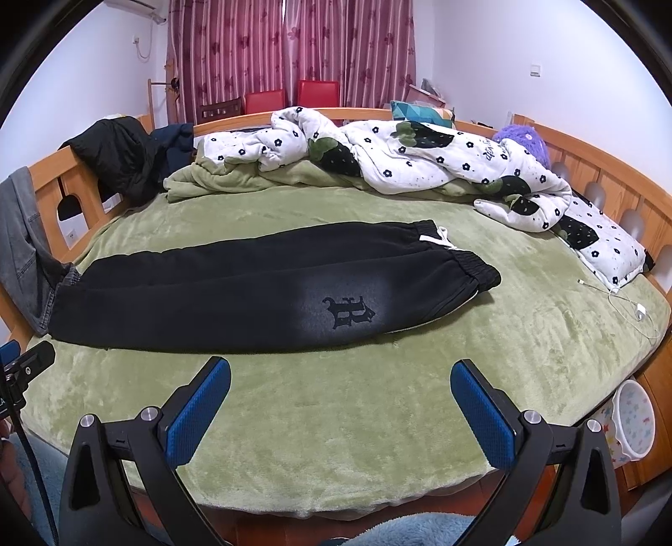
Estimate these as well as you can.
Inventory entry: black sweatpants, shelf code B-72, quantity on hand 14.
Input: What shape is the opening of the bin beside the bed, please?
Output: Round
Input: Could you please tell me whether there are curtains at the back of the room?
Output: Yes, there are.
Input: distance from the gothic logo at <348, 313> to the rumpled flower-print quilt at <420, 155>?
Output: approx 63.2cm
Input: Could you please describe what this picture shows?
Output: A pair of black pants lies spread out on a bed with a green cover and rumpled bedding, with two blue-padded gripper jaws in the foreground.
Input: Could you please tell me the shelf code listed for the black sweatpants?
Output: B-72
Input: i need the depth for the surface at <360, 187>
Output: It's 80.8cm away.
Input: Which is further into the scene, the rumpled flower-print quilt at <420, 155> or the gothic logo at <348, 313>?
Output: I think the rumpled flower-print quilt.
